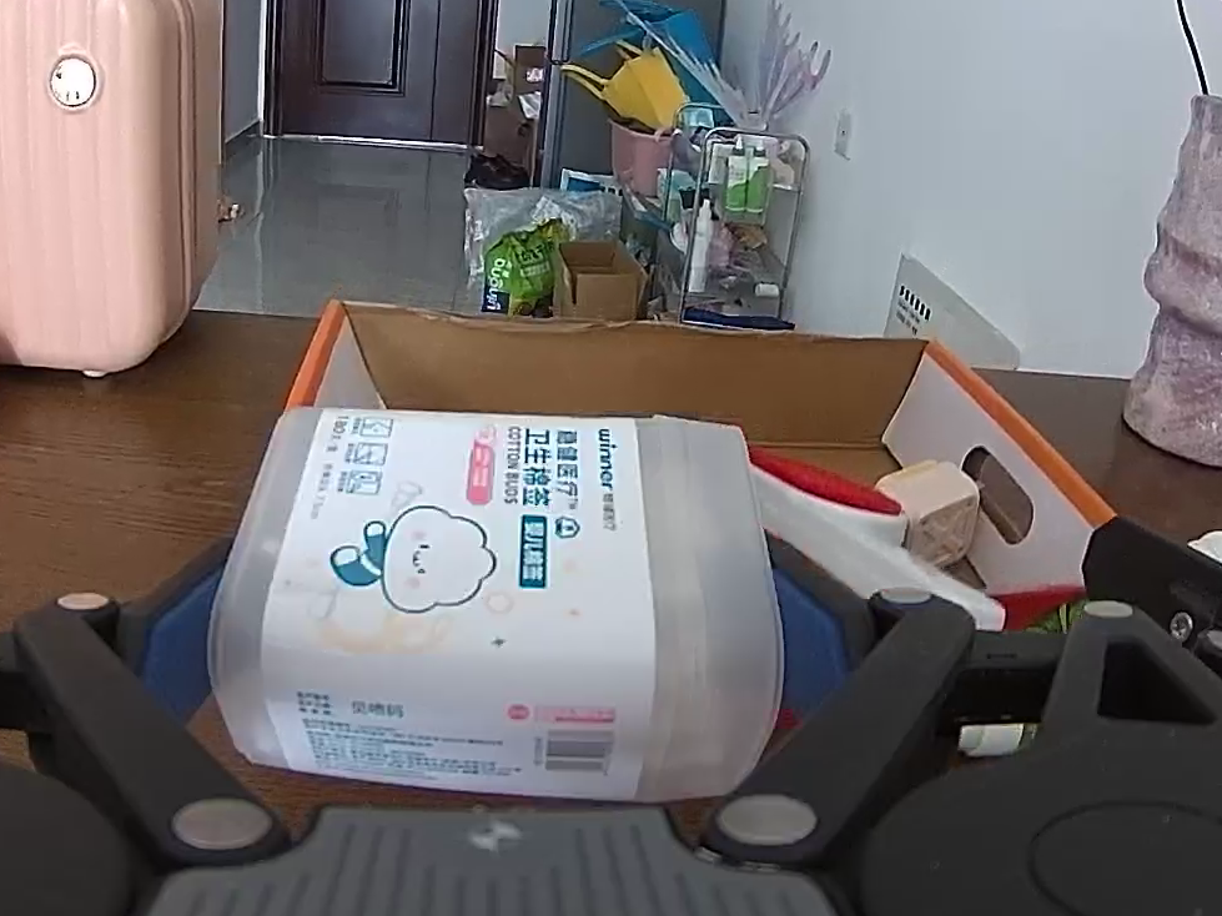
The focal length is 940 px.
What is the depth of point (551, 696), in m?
0.115
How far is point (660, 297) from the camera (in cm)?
227.0
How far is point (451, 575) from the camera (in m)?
0.124
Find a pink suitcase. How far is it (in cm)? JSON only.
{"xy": [35, 101], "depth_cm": 43.4}
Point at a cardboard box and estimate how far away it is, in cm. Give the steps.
Location: (603, 282)
Edges: (556, 278), (646, 283)
Size in the image = sqrt((646 - 556)^2 + (283 - 278)^2) = 90 px
Physical size: about 22.2 cm
Distance = focal length * physical size / size in the image = 940 * 22.2 / 90 = 231.9 cm
